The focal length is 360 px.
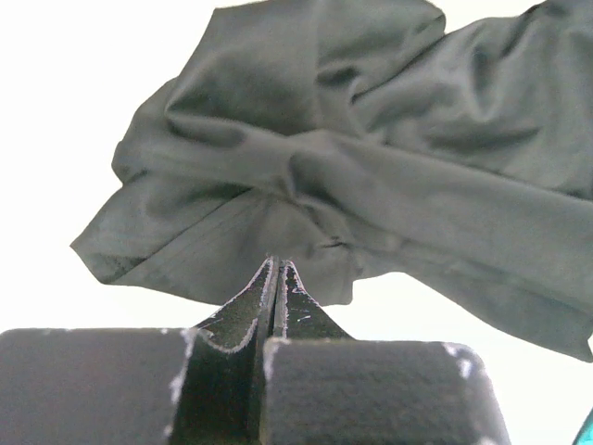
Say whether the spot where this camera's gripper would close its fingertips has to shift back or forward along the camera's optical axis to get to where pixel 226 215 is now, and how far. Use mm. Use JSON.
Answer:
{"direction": "forward", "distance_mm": 57}

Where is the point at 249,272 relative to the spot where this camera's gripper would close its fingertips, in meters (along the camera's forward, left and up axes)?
(0.067, 0.021, -0.010)

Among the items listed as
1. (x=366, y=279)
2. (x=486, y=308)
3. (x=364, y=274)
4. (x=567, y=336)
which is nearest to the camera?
(x=364, y=274)

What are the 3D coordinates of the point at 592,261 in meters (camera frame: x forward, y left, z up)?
(0.300, -0.248, -0.031)

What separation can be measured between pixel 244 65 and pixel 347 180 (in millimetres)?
87

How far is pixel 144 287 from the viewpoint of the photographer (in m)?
0.21

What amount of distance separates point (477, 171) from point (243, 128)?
17.6cm

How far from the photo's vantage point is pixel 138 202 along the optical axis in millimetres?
203

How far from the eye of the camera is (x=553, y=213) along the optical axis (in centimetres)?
27.9

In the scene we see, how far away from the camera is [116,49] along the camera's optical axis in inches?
7.51

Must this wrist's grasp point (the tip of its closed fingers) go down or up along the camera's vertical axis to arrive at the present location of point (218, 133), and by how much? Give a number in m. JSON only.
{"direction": "up", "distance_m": 0.065}

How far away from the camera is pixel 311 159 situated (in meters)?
0.21

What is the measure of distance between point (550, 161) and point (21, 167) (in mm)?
347

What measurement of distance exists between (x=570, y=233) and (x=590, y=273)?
4.8 centimetres

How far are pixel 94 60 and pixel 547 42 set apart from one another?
0.949 feet

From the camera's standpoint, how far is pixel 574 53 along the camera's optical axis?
0.827 feet

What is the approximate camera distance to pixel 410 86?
226 mm

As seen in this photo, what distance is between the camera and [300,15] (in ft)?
0.65

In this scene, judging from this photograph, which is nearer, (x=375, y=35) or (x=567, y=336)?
(x=375, y=35)

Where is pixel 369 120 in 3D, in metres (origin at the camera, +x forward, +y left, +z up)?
(0.229, -0.047, 0.066)

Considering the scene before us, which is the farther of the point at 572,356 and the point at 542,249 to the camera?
the point at 572,356

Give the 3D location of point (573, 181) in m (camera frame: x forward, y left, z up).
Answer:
(0.276, -0.214, 0.034)

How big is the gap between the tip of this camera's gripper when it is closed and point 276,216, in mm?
68

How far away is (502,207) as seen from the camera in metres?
0.27

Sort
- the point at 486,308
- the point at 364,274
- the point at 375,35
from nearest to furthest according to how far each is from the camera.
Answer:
the point at 375,35 < the point at 364,274 < the point at 486,308

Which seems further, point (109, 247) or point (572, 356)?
point (572, 356)

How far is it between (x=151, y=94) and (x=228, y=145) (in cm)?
5.7
